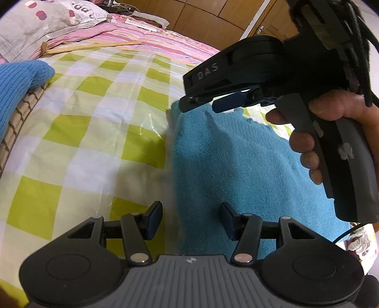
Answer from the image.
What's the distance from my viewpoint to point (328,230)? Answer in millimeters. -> approximately 255 mm
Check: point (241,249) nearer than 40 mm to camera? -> no
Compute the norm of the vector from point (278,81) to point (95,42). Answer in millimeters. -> approximately 598 mm
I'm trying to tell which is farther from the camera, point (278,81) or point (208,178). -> point (208,178)
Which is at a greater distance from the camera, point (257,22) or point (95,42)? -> point (257,22)
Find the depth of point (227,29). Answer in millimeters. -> approximately 1693 mm
